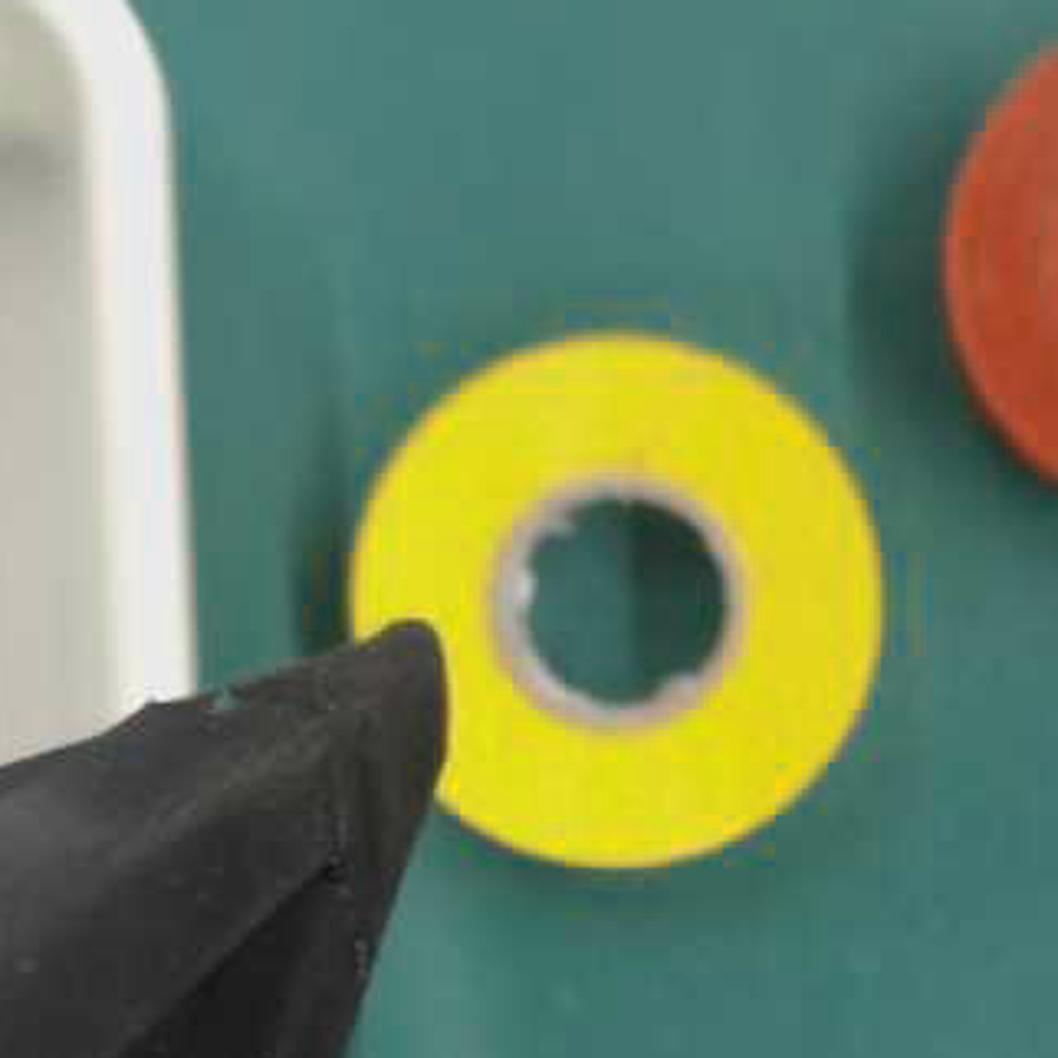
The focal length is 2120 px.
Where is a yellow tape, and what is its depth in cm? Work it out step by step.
Pixel: (570, 422)
Edges: (506, 358), (742, 831)
Size in pixels = √((742 − 506)² + (831 − 358)²) = 529 px
Actual size ≈ 7.8 cm
Distance = focal length × actual size ÷ size in pixels = 2120 × 7.8 ÷ 529 = 31.3 cm
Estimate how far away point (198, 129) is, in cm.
32.9
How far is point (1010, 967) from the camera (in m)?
0.327
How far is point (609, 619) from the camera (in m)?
0.328
